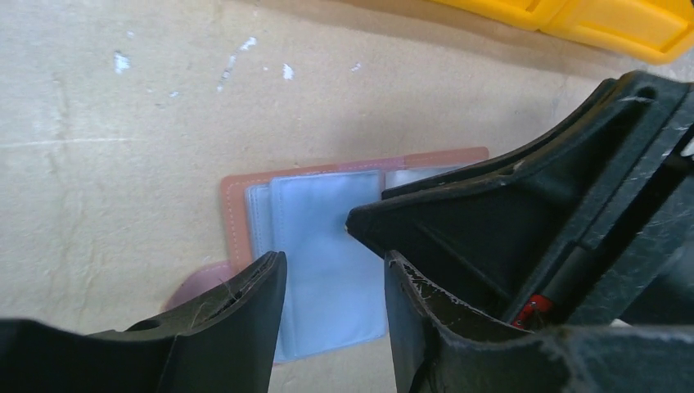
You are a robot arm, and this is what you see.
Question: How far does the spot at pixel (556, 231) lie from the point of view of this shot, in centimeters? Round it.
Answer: 11 centimeters, roughly.

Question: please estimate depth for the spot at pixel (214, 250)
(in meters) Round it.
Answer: Around 0.17 meters.

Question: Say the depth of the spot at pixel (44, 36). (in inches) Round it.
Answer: About 5 inches.

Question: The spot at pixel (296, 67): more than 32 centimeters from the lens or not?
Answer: no

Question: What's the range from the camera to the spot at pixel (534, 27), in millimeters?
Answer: Roughly 193 millimeters.

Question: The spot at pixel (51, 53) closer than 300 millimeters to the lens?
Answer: yes

